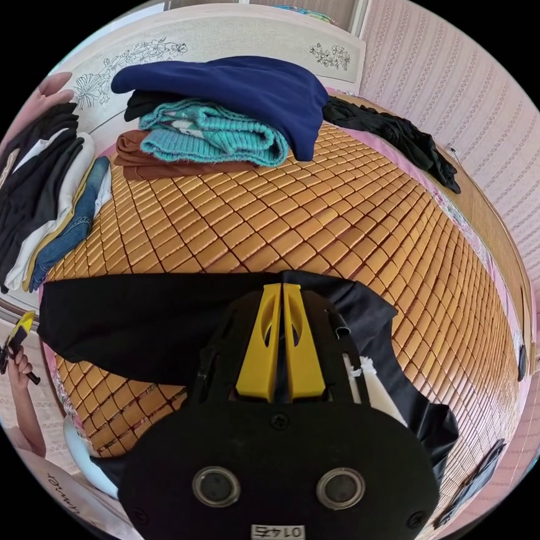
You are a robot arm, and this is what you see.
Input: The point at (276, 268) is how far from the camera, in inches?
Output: Somewhere near 8.3 inches.
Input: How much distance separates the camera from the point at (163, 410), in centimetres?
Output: I'd estimate 13.1 centimetres.
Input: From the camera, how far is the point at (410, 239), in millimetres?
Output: Looks like 246 millimetres.
